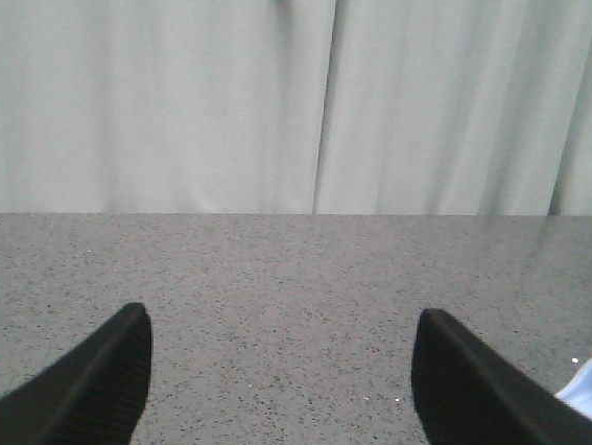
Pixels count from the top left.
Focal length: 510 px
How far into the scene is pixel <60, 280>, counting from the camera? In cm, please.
Around 46.2 centimeters
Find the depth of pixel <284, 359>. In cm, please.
Around 41.6 centimeters
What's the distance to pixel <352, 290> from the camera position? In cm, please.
Around 52.2 centimeters
